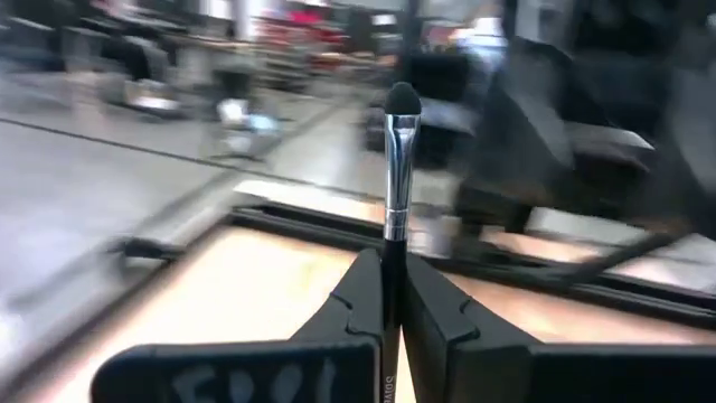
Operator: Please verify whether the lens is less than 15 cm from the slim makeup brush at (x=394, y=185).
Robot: Yes
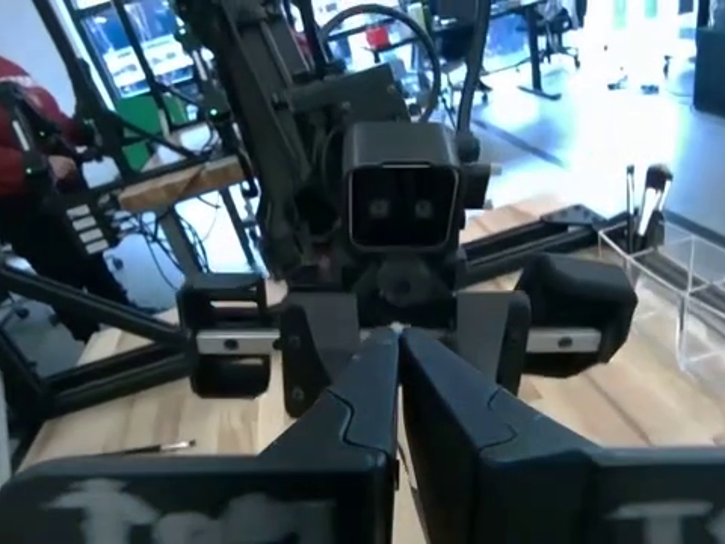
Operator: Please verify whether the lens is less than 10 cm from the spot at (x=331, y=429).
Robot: Yes
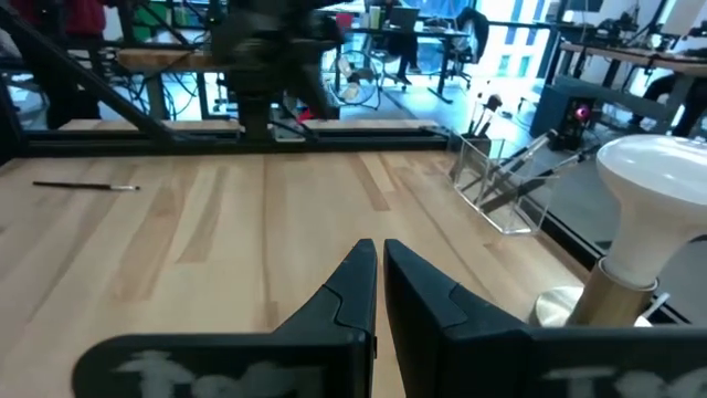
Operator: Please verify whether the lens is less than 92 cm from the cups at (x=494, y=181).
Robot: Yes
